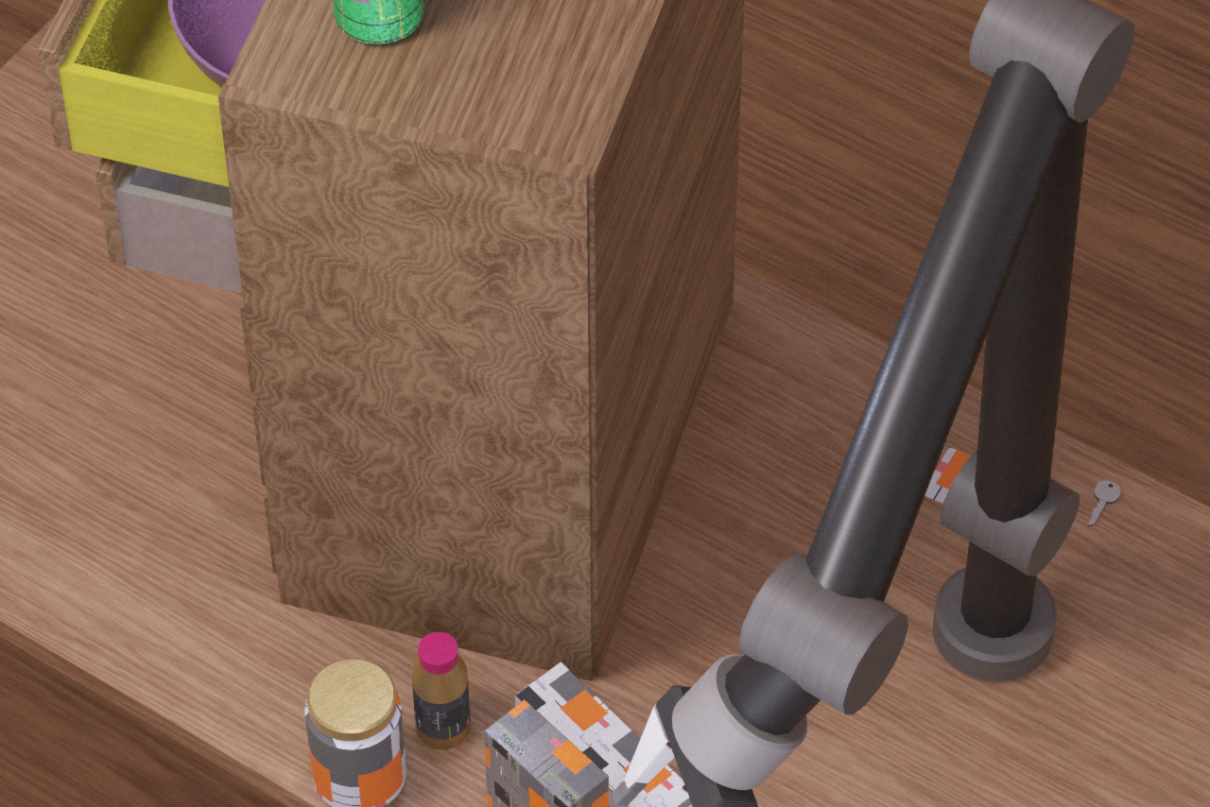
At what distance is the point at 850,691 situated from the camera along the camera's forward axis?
7.771ft

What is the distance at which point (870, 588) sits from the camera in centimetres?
238.3

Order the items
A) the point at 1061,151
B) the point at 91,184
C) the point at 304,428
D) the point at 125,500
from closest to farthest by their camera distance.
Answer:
the point at 1061,151, the point at 304,428, the point at 125,500, the point at 91,184

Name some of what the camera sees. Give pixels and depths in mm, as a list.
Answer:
- jar [355,734]: 2849 mm

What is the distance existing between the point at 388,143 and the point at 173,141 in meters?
0.184

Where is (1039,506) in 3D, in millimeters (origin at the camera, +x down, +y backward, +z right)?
(77, -2861, 323)

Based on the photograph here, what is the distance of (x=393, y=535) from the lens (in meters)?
2.932

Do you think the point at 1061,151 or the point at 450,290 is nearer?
the point at 1061,151

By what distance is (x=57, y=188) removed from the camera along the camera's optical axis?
3.319 meters

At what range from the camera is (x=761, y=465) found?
123.51 inches

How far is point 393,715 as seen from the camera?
2869 mm

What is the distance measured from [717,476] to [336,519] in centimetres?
35.5

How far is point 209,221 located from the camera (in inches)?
107.19

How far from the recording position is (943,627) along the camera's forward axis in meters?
3.000

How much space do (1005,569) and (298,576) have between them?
55.3 cm

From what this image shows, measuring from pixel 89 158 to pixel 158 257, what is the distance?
0.588 meters

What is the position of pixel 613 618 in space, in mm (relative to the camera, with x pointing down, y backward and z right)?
(169, -3023, 7)

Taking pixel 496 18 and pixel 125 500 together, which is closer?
pixel 496 18
